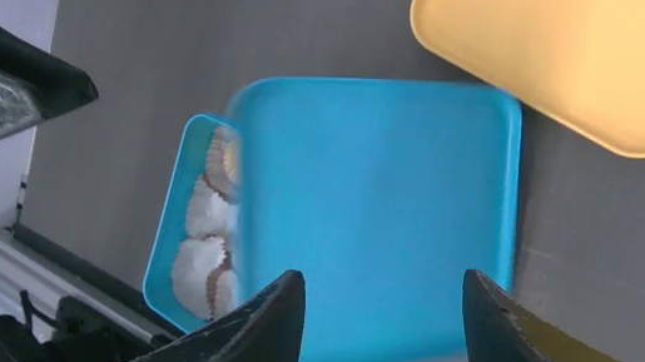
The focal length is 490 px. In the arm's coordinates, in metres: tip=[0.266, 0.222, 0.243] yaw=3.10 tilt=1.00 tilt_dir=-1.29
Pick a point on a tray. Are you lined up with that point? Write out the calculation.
Tray: at (614, 20)
Going straight down, the gripper lands at: (524, 256)
Error right in the picture: about 0.062 m
Error up in the picture: about 0.159 m
Picture right, in the arm's axes = (cos(yaw), sin(yaw)) = (cos(3.10), sin(3.10)) = (-0.999, 0.042)
Picture up, in the arm's axes = (-sin(yaw), cos(yaw)) = (-0.042, -0.999)
Move = error right * picture right + error up * picture up = 0.062 * (-0.999, 0.042) + 0.159 * (-0.042, -0.999) = (-0.069, -0.156) m
Goal = tip + move = (0.266, 0.222) + (-0.069, -0.156) = (0.197, 0.066) m
Distance to move = sqrt((-0.069)^2 + (-0.156)^2) = 0.171 m
Lined up (within 0.02 m)? 0.171 >= 0.02, so no
